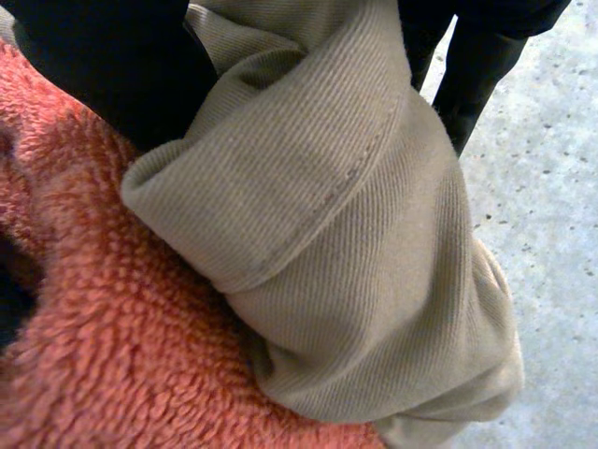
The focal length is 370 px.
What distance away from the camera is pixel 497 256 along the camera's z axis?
1.605ft

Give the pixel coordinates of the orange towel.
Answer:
[85,309]

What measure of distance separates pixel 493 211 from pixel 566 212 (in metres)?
0.095

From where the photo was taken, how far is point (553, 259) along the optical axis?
48.0cm

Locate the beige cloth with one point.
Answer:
(346, 205)

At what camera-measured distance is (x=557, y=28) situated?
0.576m

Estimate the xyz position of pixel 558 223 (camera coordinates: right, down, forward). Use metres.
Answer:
(0.355, 0.002, 0.493)

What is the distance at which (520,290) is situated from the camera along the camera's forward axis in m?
0.474

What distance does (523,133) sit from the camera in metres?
0.535

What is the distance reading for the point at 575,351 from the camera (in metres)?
0.446

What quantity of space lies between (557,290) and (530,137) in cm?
22.0

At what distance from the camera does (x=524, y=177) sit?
1.693ft

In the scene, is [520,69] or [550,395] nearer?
[550,395]

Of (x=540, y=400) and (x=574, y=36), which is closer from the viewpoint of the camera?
(x=540, y=400)

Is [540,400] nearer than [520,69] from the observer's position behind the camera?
Yes

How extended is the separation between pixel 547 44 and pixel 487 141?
0.199 metres

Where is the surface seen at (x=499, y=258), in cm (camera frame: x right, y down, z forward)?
(27.2, 5.0, 48.8)

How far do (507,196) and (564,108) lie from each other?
0.560 feet

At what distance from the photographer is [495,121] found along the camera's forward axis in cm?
54.6
